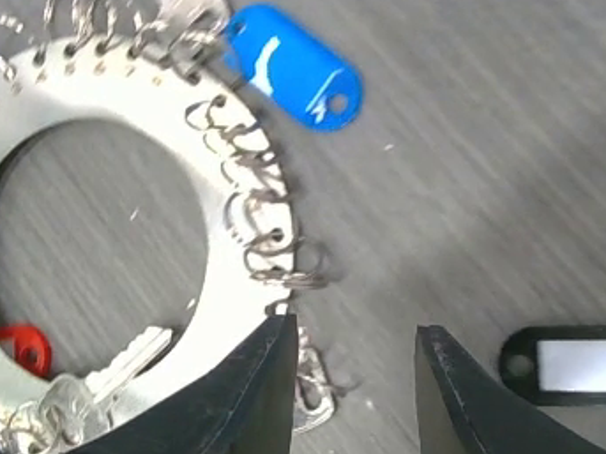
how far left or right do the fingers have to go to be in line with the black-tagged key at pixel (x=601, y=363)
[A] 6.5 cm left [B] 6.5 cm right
B
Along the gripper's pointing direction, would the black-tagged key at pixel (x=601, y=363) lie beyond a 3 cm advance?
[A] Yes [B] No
B
